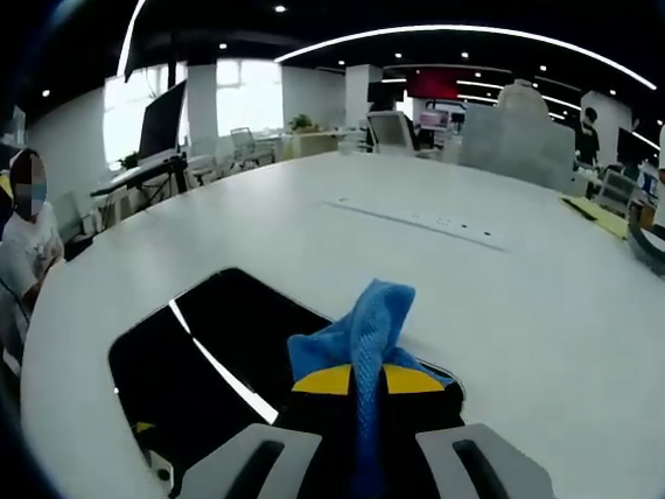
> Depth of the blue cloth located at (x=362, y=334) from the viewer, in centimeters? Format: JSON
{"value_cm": 11.5}
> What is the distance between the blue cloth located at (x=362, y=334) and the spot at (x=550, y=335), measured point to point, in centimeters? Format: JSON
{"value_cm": 15.6}
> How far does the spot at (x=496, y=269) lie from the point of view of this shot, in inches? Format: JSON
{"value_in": 8.3}
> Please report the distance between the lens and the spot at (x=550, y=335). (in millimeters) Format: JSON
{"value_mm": 127}
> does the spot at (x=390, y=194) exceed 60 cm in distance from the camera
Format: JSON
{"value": false}
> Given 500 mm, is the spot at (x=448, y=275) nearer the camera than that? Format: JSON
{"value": true}
